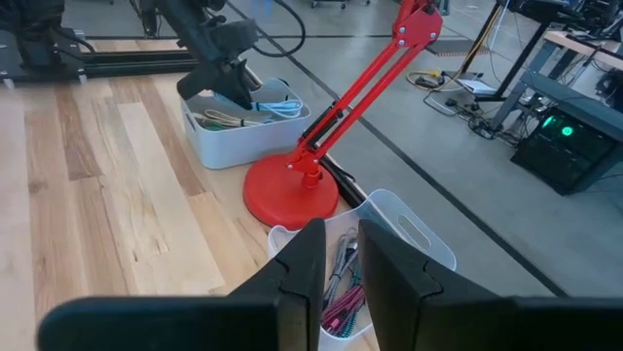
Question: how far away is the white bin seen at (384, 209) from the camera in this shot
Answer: 0.449 m

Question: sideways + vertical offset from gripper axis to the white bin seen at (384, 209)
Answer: right: 0.090 m, down: 0.143 m

